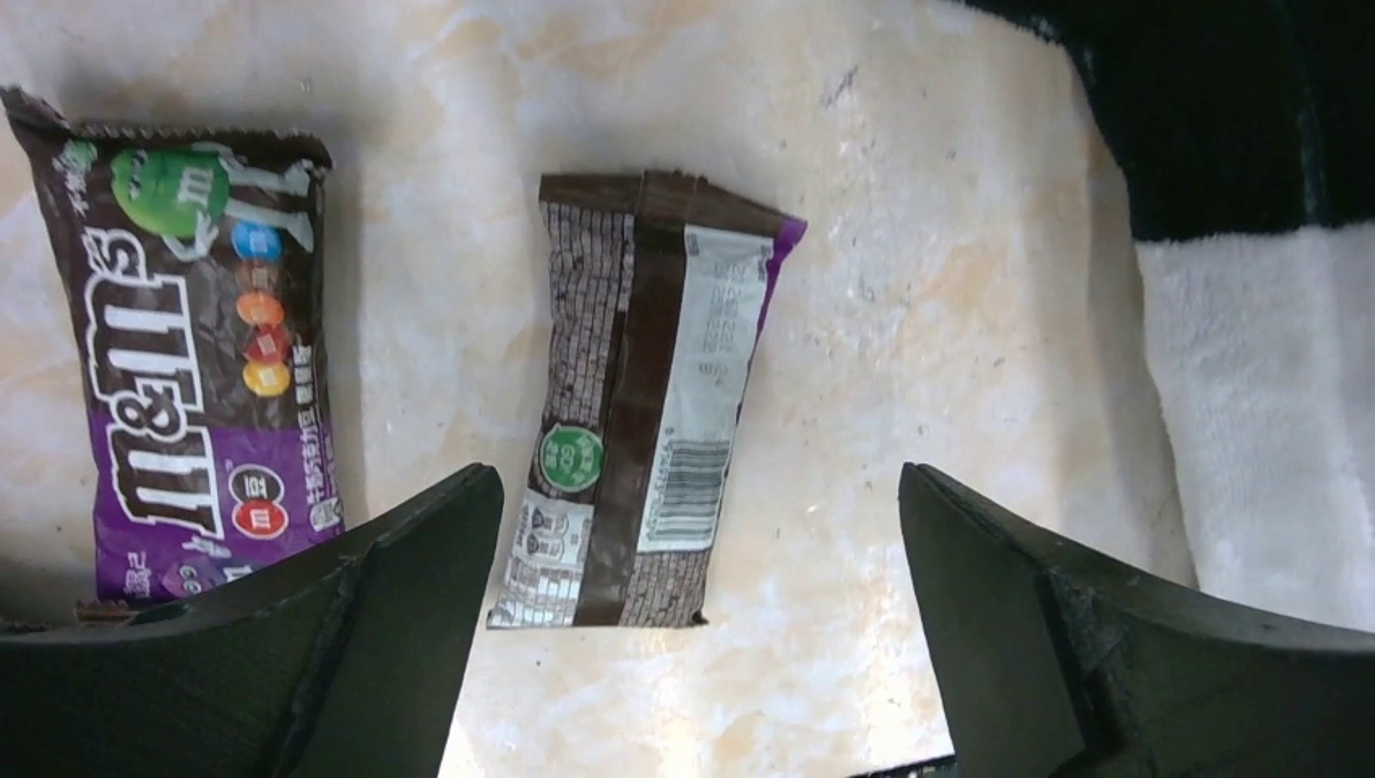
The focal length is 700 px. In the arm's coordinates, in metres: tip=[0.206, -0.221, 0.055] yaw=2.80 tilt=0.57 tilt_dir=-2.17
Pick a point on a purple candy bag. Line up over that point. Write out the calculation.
Purple candy bag: pixel (184, 209)
Where the gripper would land: (681, 433)
Error right in the picture ~ -0.100 m
Error up in the picture ~ 0.055 m
Picture right, in the arm's axes = (cos(yaw), sin(yaw)) = (cos(2.80), sin(2.80)) = (-0.942, 0.335)
Picture up, in the arm's axes = (-sin(yaw), cos(yaw)) = (-0.335, -0.942)
Move = error right * picture right + error up * picture up = -0.100 * (-0.942, 0.335) + 0.055 * (-0.335, -0.942) = (0.076, -0.085) m
Target = tip + move = (0.206, -0.221) + (0.076, -0.085) = (0.282, -0.306) m
Length of the move = sqrt(0.076**2 + (-0.085)**2) = 0.114 m
Already lined up (within 0.02 m)? 0.114 >= 0.02, so no
